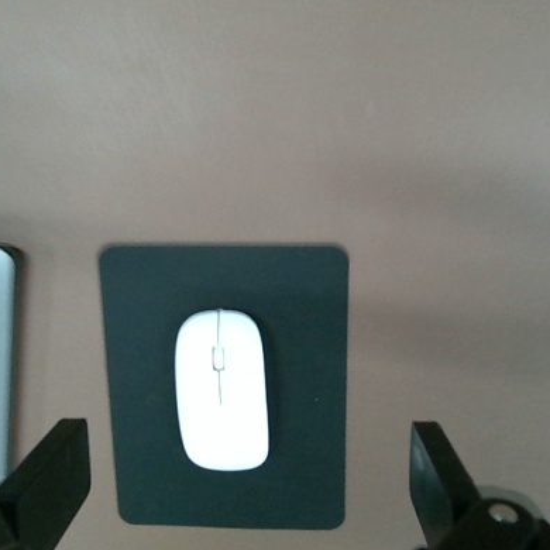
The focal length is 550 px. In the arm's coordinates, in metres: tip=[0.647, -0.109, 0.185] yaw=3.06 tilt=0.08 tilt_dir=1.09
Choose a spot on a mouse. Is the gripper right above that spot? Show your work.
Mouse: at (220, 378)
Going straight down, the gripper lands at: (277, 289)
Gap right in the image: about -0.037 m
Gap up in the image: about -0.054 m
Image right, in the arm's axes = (cos(yaw), sin(yaw)) = (cos(3.06), sin(3.06)) = (-0.997, 0.082)
Image up, in the arm's axes = (-sin(yaw), cos(yaw)) = (-0.082, -0.997)
Move = gap right * image right + gap up * image up = -0.037 * (-0.997, 0.082) + (-0.054) * (-0.082, -0.997) = (0.041, 0.051) m
Goal = tip + move = (0.647, -0.109) + (0.041, 0.051) = (0.688, -0.058) m
Length of the move = sqrt(0.041^2 + 0.051^2) = 0.065 m
Lined up (within 0.02 m)? 0.065 >= 0.02, so no
